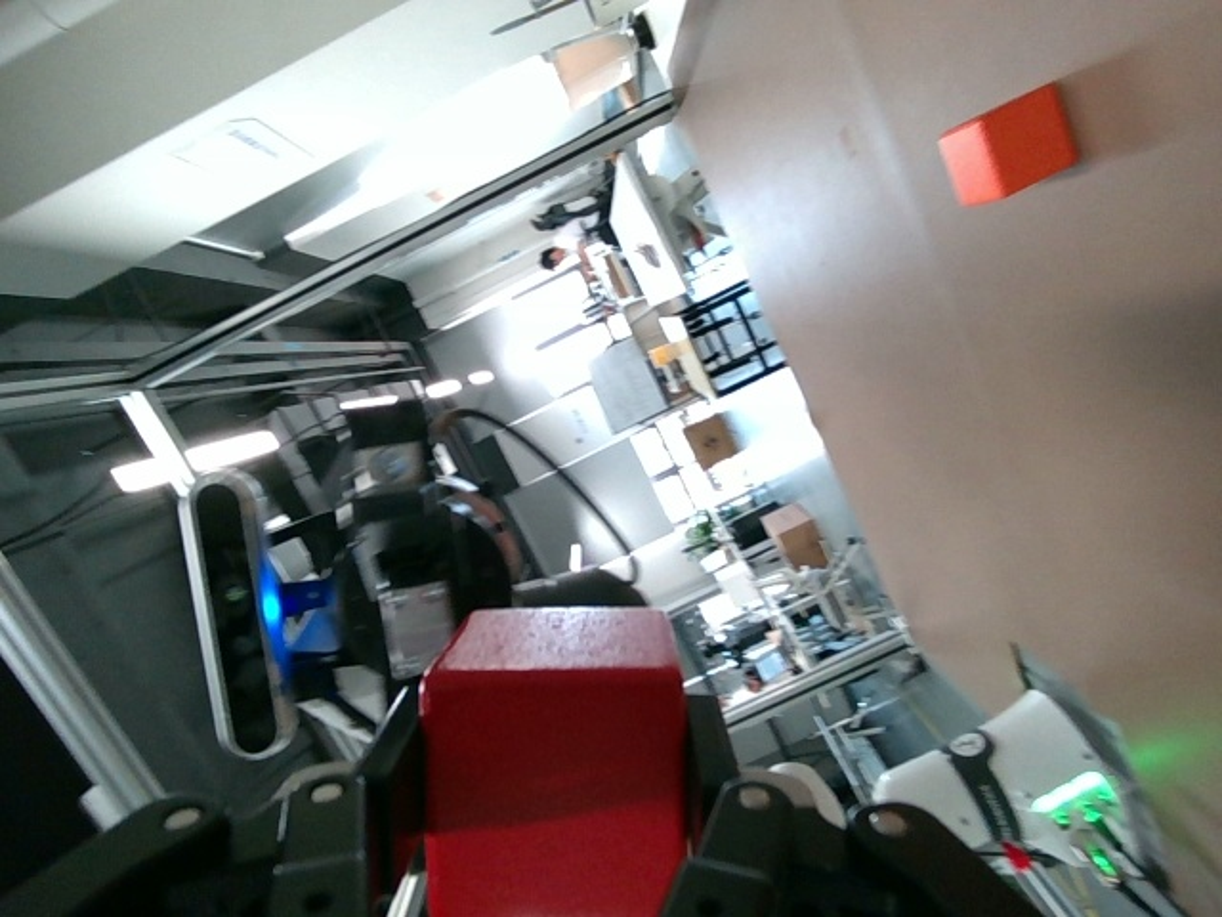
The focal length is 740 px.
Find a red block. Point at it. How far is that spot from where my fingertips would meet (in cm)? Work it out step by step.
Where the fingertips would meet: at (567, 730), depth ~ 16.4 cm
Red block: at (1020, 142), depth ~ 43.7 cm
Forward = object depth - fingertip depth = 43.7 - 16.4 = 27.3 cm
Right of the fingertips ~ 25.2 cm
Down from the fingertips ~ -25.0 cm
Straight-line distance = sqrt(forward**2 + right**2 + down**2) = sqrt(27.3**2 + 25.2**2 + (-25.0)**2) = 44.8 cm
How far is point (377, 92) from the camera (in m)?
2.90
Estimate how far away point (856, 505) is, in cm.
143.1
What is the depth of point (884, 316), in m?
0.85
